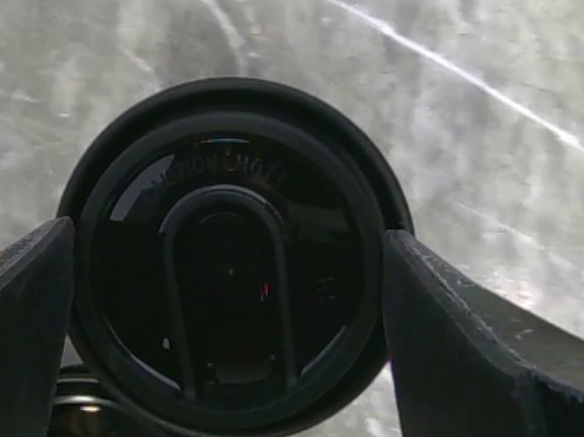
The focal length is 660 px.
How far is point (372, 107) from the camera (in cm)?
24.8
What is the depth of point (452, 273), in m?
0.114
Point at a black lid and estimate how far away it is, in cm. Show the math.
Position in the image: (233, 208)
Endpoints: (193, 435), (260, 83)
Apparent size = √((260 - 193)² + (435 - 83)²) = 358 px
Actual size ≈ 8.2 cm
Distance = focal length · actual size / apparent size = 660 · 8.2 / 358 = 15.1 cm
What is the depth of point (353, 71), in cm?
24.8
